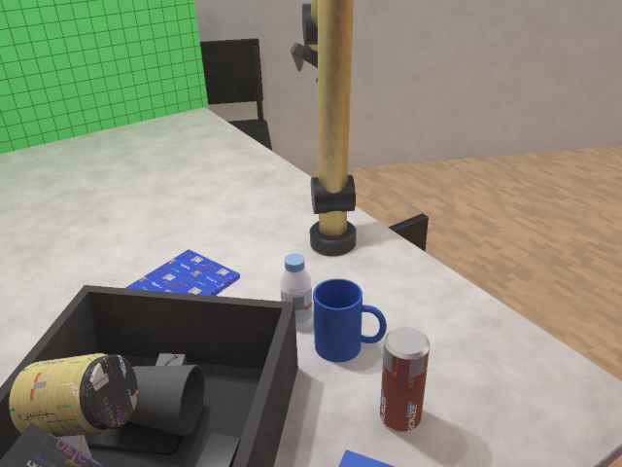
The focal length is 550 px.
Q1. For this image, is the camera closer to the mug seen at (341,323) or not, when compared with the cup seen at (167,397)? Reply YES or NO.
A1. NO

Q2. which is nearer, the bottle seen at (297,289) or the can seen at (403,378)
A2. can

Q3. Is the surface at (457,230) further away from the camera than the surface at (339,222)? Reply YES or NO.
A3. YES

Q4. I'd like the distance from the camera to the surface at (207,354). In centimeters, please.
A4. 79.2

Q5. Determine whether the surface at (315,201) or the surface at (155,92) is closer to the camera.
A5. surface at (315,201)

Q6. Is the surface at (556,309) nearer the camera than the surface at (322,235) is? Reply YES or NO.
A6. NO

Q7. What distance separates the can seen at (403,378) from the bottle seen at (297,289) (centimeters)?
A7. 23.3

